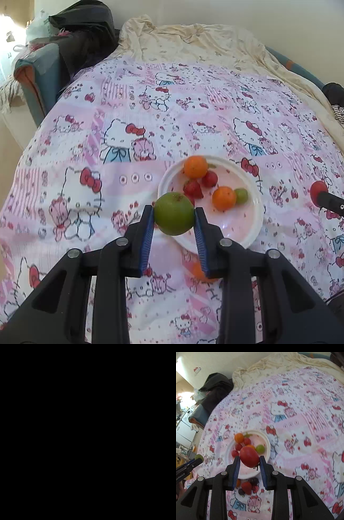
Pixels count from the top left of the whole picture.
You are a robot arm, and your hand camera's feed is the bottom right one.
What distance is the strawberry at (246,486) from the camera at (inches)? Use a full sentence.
Seen from the camera, the strawberry at (246,486) lies at a depth of 8.1 inches.
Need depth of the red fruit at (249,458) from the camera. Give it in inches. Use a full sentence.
Looking through the camera, the red fruit at (249,458) is about 4.6 inches away.
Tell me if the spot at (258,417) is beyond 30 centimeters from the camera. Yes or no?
yes
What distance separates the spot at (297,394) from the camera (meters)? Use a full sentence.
The estimated depth of the spot at (297,394) from the camera is 0.340 meters.
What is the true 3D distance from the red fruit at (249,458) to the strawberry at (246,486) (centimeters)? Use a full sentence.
The red fruit at (249,458) and the strawberry at (246,486) sit about 15.1 centimeters from each other.
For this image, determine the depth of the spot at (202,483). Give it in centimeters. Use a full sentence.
The estimated depth of the spot at (202,483) from the camera is 5.1 centimeters.
